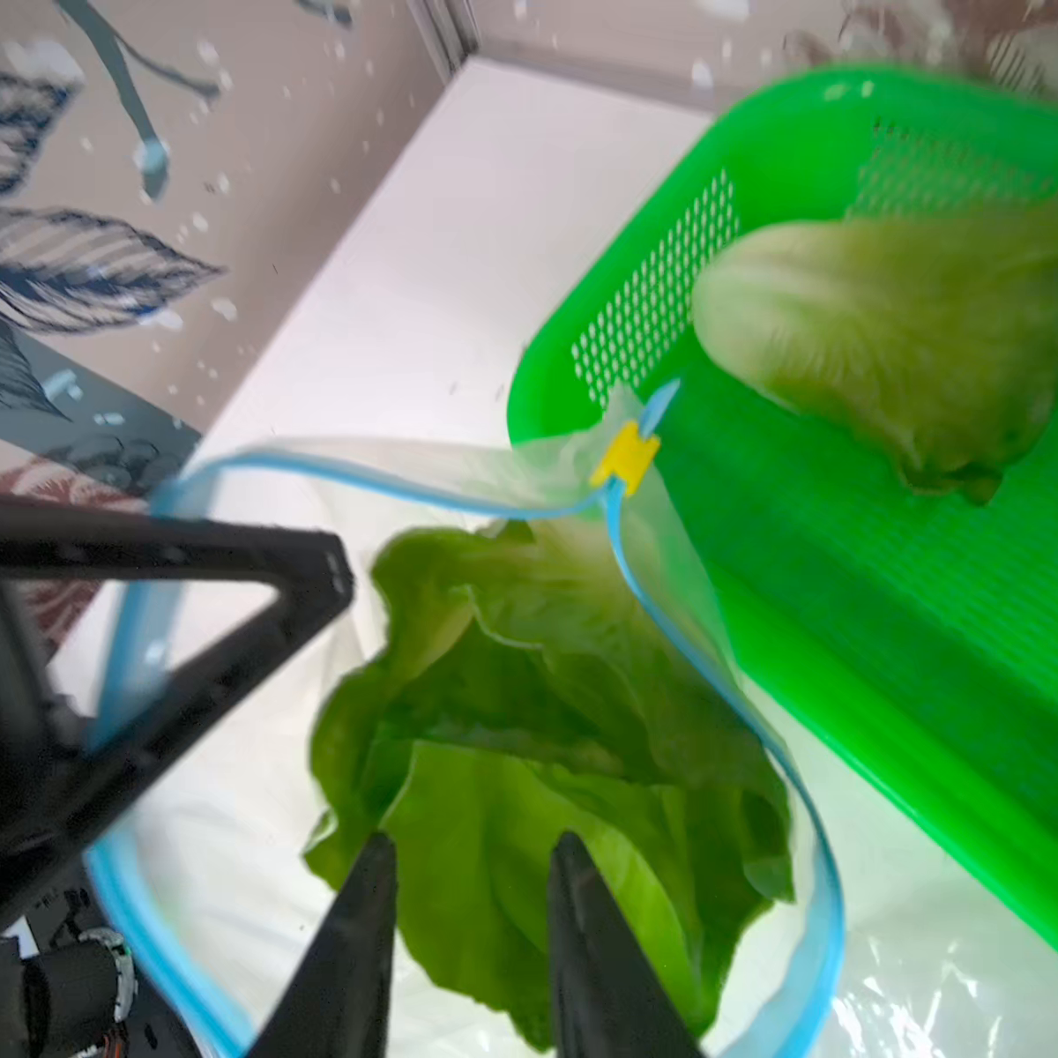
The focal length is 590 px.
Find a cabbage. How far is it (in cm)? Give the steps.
Location: (916, 328)
Edge pixels: (898, 217), (922, 491)
Size in pixels = sqrt((922 - 898)^2 + (491 - 217)^2) = 275 px
Physical size: about 12.3 cm
Depth = focal length * physical size / size in pixels = 590 * 12.3 / 275 = 26.4 cm
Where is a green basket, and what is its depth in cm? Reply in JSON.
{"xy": [1046, 655], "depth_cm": 28.6}
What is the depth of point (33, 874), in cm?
9.4
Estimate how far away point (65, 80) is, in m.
0.422
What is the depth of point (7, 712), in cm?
9.5
